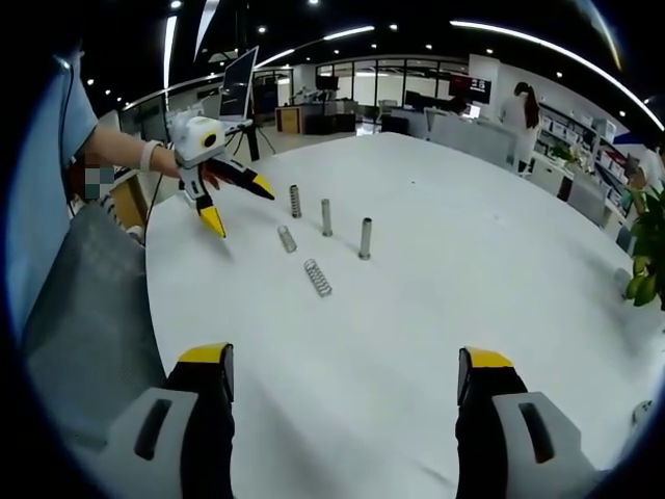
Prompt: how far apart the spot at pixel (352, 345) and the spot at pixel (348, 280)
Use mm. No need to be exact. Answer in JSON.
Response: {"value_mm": 87}

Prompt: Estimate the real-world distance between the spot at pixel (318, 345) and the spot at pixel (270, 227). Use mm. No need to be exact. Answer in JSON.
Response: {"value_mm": 226}

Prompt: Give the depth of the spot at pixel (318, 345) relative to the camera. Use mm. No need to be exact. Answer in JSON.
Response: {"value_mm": 201}

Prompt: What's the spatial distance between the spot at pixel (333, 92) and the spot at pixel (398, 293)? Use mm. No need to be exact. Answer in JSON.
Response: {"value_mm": 5721}

